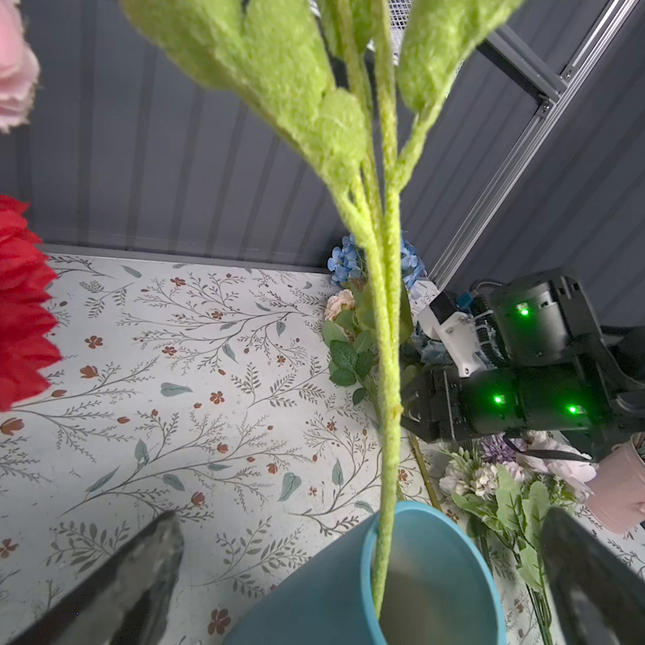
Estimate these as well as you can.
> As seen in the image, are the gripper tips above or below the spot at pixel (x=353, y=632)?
above
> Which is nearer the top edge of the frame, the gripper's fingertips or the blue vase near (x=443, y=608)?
the gripper's fingertips
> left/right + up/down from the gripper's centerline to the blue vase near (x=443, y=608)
right 4.4cm, down 11.6cm
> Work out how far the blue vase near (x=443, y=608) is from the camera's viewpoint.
18.4cm
